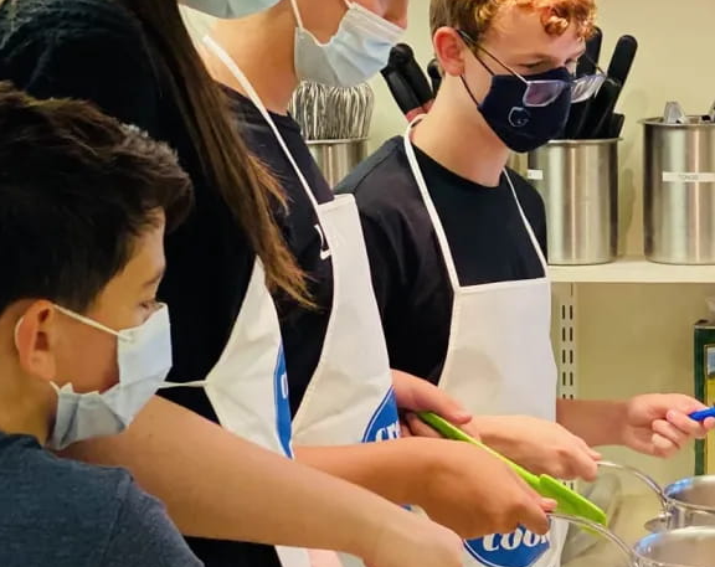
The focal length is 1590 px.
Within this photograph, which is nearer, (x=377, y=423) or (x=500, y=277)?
(x=377, y=423)

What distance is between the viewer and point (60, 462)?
0.91 m

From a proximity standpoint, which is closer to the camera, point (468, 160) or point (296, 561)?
point (296, 561)

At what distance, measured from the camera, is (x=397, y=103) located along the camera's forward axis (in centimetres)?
243

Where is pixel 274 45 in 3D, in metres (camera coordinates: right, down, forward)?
(-0.08, -0.22, 1.48)

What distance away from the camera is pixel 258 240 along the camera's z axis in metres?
1.09

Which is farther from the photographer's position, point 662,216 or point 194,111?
point 662,216

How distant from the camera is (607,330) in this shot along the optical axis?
261cm

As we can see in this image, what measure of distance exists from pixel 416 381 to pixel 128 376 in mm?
803

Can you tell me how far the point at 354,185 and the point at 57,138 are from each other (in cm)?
103

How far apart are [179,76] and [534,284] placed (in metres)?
1.06

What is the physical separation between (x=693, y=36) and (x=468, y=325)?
2.76 ft

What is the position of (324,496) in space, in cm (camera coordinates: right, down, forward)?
(-2, 14, 103)

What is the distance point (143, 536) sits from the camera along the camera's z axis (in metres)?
0.89

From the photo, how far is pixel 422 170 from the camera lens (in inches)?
77.3

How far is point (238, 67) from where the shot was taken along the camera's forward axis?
4.81ft

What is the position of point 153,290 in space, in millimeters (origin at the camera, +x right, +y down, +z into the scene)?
(-126, 5, 987)

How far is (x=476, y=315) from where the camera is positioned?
1.94 meters

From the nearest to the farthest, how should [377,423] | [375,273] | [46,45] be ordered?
[46,45]
[377,423]
[375,273]

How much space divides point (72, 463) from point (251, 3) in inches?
17.4

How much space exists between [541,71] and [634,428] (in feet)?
1.51

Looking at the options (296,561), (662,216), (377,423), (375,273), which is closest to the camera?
(296,561)

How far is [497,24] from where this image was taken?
1.93 m
